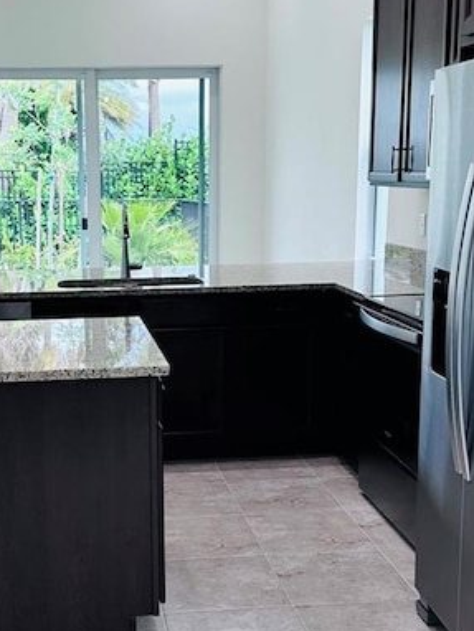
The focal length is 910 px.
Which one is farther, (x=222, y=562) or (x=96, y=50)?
(x=96, y=50)

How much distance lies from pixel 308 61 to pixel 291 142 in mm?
686

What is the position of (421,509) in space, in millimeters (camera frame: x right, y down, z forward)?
(558, 594, 2800)

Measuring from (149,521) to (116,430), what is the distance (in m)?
0.30

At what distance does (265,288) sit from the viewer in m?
4.14

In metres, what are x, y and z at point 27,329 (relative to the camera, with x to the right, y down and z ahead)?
(-0.72, 0.05, 3.04)

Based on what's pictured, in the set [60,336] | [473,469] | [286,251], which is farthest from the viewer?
[286,251]

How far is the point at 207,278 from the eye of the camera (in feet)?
14.3

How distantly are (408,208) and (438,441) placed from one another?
248cm

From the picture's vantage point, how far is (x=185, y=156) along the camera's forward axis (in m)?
7.89

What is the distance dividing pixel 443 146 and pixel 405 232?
239 cm

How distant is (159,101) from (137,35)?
0.56 meters

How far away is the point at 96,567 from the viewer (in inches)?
102

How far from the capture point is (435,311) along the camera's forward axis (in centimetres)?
262

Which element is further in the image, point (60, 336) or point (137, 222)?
point (137, 222)

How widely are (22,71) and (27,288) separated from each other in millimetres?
4021

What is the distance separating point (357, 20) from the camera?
5.57 m

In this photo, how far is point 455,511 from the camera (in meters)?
2.56

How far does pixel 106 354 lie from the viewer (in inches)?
103

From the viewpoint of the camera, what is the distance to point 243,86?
7.81 meters

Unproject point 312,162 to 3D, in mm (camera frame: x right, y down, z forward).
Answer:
(522, -1071, 6560)

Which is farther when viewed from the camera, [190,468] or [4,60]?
[4,60]

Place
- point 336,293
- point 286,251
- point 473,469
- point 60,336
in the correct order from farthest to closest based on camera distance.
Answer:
point 286,251
point 336,293
point 60,336
point 473,469
